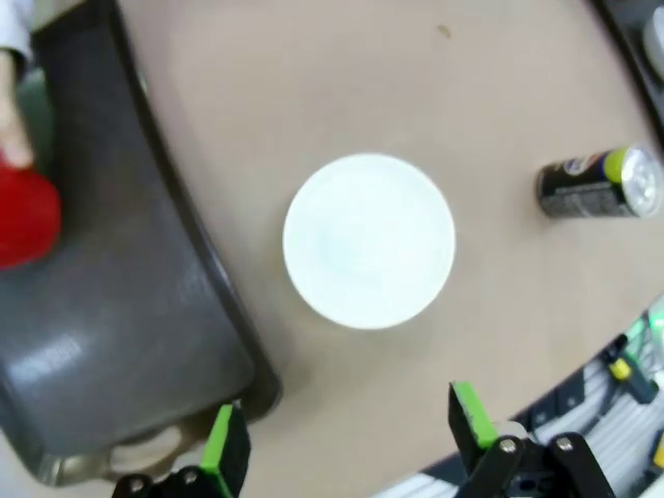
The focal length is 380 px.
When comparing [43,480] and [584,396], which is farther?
[584,396]

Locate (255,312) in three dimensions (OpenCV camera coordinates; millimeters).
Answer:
(-50, 41, 271)

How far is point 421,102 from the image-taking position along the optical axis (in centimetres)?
29.6

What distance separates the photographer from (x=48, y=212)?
216mm

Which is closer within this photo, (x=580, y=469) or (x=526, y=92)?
(x=580, y=469)

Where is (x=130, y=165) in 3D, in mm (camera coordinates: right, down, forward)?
(-141, -67, 243)

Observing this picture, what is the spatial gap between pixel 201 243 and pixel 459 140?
0.753ft

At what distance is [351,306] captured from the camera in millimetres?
235

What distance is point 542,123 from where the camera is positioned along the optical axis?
1.056ft

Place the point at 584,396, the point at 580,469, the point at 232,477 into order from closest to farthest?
the point at 580,469 < the point at 232,477 < the point at 584,396

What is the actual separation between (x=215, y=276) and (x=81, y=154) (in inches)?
5.61

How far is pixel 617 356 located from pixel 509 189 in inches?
11.50

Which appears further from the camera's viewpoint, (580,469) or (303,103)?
(303,103)

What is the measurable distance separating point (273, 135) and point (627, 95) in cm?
46.9

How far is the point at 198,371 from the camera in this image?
26.1cm

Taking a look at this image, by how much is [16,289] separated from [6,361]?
0.068 m

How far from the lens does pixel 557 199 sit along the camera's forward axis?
0.930 ft

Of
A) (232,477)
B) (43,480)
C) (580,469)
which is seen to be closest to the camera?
(580,469)

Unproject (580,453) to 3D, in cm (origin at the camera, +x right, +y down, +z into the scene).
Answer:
(6.9, 5.3, 7.5)

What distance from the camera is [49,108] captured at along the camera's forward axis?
22.7cm

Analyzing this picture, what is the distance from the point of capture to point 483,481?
0.244ft

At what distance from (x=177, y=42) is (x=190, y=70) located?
1.17 inches

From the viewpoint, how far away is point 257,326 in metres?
0.271
